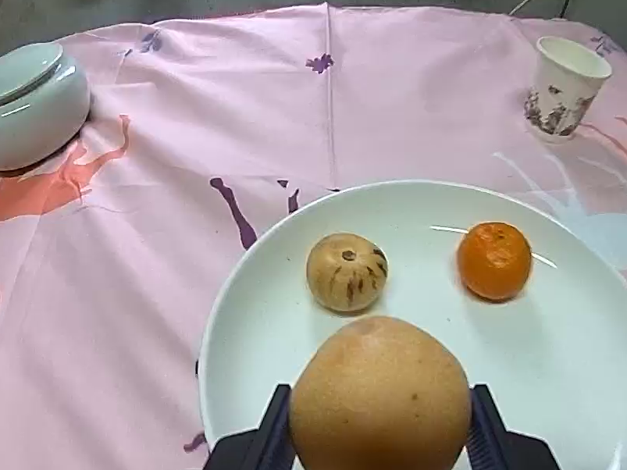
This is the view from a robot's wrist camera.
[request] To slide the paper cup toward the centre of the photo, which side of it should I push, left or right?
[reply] Right
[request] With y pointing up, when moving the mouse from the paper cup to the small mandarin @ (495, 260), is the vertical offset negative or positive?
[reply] Negative
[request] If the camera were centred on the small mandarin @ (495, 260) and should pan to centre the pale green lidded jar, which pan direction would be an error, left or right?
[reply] Right
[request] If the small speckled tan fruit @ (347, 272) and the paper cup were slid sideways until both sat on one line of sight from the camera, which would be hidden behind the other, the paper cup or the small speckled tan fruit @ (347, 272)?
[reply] The paper cup
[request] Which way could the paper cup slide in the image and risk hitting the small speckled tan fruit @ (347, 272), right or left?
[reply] Left
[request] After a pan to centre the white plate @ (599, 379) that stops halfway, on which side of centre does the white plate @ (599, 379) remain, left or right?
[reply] Right
